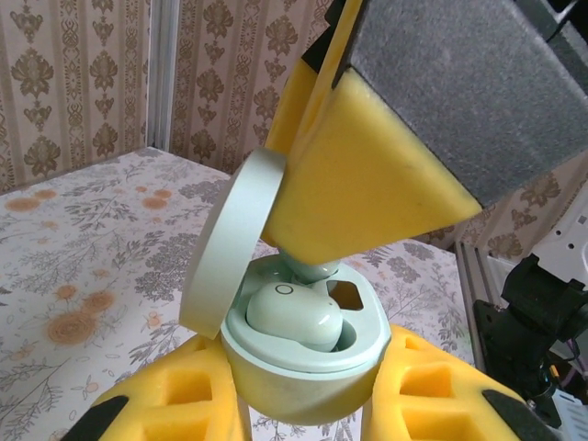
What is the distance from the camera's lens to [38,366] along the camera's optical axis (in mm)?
318

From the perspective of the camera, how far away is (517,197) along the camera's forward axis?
2.253ft

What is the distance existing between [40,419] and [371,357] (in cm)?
33.0

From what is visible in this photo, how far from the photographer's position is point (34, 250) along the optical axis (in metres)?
0.44

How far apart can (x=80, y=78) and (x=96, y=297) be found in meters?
0.44

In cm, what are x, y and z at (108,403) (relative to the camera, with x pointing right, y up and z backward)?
(-3.2, -3.1, -6.0)

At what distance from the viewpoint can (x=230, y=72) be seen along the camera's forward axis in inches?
30.13

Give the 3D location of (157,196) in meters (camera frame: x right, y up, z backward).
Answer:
(-0.247, 0.044, -0.632)

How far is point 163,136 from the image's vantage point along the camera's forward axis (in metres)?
0.86

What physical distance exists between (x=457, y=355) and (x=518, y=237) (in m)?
0.38

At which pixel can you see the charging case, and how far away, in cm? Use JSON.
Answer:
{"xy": [303, 377], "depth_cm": 6.7}

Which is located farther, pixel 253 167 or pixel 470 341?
pixel 470 341

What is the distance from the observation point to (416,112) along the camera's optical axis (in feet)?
0.20

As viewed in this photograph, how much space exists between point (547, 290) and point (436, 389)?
16.41 inches

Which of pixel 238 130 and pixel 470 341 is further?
pixel 238 130

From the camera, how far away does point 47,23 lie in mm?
545

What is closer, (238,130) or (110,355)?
(110,355)

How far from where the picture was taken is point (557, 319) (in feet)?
1.28

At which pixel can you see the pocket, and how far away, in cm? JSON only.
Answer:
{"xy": [347, 294], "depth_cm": 9.7}
